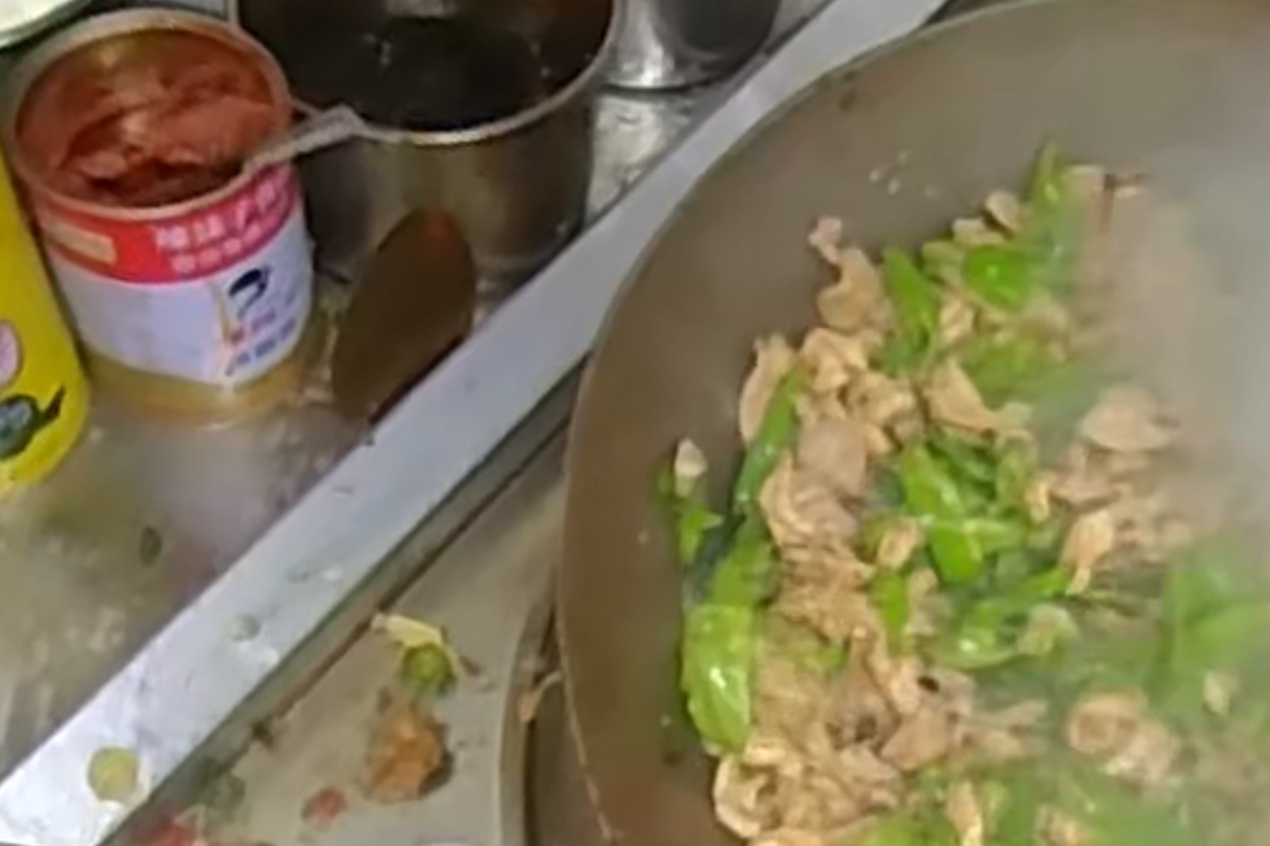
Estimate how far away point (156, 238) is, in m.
0.60
